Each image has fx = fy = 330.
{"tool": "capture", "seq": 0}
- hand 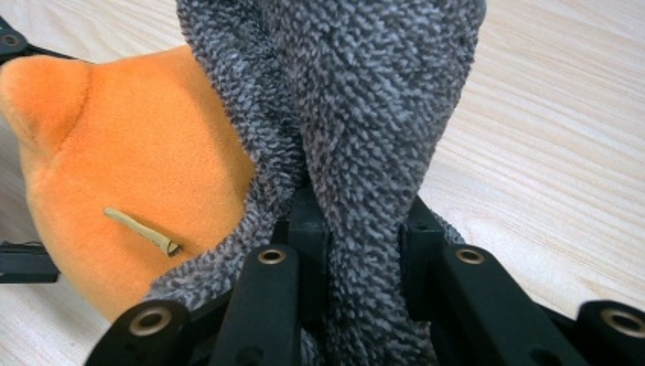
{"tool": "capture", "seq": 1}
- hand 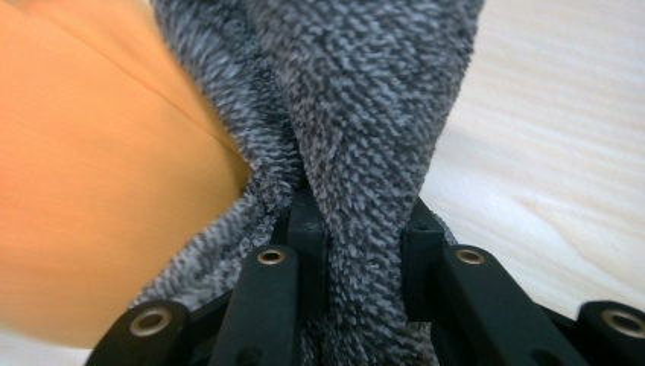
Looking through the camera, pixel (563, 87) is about 19.4cm away.
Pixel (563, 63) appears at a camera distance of 20.1cm.
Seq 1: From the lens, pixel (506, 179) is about 17.1cm away.
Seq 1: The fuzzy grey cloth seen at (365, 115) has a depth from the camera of 7.1cm.
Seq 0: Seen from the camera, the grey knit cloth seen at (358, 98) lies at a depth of 7.2cm.
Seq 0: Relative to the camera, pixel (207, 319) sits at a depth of 6.7cm.
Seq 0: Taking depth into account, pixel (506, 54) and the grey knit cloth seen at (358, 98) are 24.7cm apart.
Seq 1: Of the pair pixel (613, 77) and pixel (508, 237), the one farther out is pixel (613, 77).
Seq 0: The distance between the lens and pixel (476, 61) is 25.4cm.
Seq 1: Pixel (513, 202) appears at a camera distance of 16.6cm.
